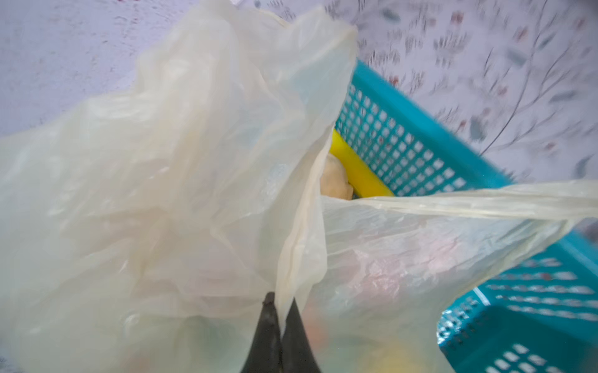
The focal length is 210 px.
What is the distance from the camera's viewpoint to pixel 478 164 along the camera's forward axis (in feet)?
0.54

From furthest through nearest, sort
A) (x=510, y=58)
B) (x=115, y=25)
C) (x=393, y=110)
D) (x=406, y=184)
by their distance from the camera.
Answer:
(x=115, y=25) → (x=510, y=58) → (x=406, y=184) → (x=393, y=110)

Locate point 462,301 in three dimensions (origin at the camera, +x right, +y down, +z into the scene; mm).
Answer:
(190, 115, 221)

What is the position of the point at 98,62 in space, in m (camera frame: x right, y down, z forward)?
(-0.335, -0.209, 0.379)

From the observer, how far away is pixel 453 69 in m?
0.28

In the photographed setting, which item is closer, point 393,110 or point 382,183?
point 393,110

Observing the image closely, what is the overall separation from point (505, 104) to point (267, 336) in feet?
1.17

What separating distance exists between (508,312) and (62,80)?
69.5 cm

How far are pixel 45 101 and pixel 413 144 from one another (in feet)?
1.91

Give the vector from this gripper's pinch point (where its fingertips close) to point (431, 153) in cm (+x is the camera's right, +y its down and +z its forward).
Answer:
(13.2, -7.7, 9.0)

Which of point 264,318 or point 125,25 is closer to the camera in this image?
point 264,318

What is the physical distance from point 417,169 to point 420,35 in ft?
0.72

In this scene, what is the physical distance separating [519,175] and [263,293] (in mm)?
304

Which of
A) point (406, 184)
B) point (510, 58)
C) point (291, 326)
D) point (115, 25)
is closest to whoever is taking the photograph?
point (291, 326)

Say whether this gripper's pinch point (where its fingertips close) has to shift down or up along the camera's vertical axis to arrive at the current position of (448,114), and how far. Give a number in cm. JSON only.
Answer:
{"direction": "up", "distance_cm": 13.5}

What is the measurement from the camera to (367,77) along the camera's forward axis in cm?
19.2

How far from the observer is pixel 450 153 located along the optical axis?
17.1 cm

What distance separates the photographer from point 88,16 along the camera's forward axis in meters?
0.33

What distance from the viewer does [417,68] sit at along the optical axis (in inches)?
11.45

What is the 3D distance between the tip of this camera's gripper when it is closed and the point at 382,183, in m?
0.19

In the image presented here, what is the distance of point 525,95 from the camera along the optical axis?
25.0cm

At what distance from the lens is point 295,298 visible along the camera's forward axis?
87mm

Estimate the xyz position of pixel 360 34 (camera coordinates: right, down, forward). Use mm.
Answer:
(121, -222, 328)

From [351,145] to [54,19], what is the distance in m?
0.47

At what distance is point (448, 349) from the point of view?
0.21 metres

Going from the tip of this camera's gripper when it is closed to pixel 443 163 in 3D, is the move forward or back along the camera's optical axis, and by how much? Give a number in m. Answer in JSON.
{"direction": "forward", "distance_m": 0.086}

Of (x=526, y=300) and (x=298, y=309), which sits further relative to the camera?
(x=526, y=300)
